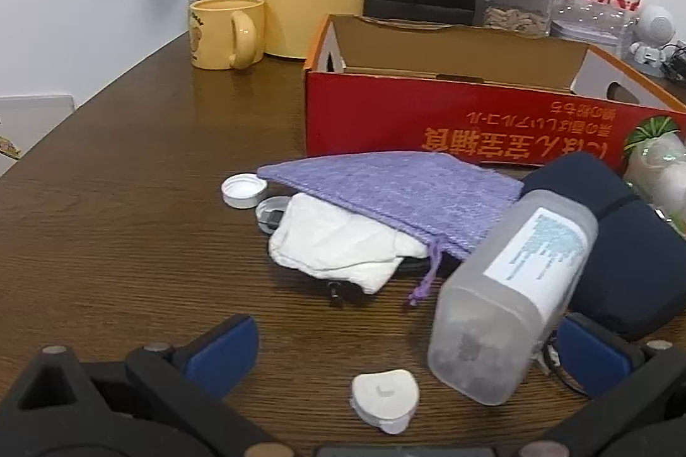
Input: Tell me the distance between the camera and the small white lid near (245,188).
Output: About 29.5 cm from the camera.
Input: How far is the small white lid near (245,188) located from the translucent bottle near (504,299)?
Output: Somewhere around 19.9 cm.
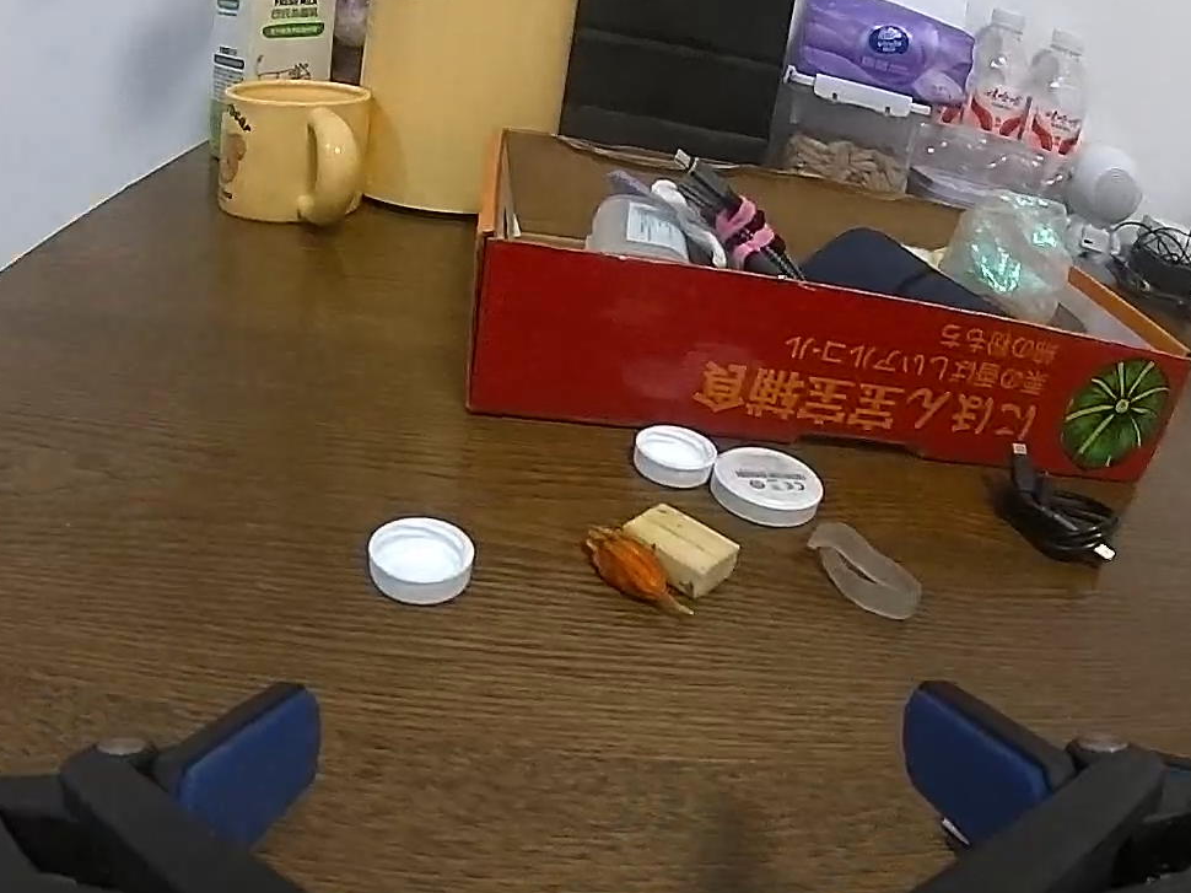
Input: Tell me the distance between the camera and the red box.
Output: About 33.2 cm from the camera.
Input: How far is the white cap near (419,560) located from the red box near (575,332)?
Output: Somewhere around 11.6 cm.
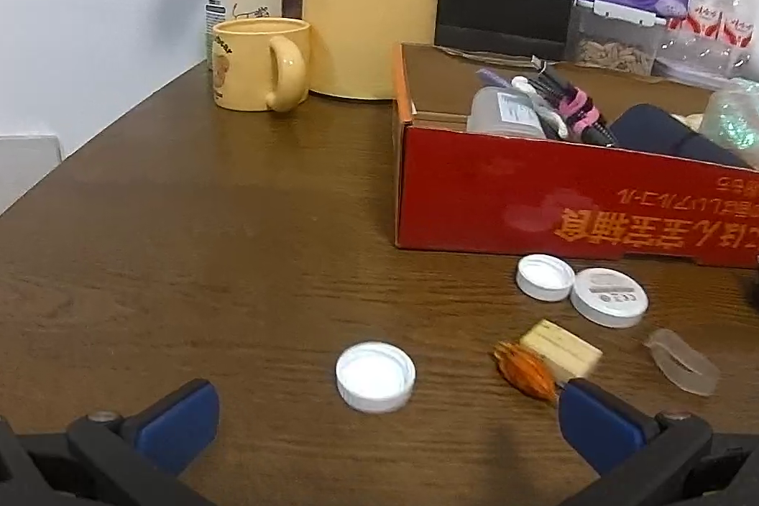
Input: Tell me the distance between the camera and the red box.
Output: About 27.0 cm from the camera.
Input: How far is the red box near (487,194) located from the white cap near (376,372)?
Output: Somewhere around 11.6 cm.
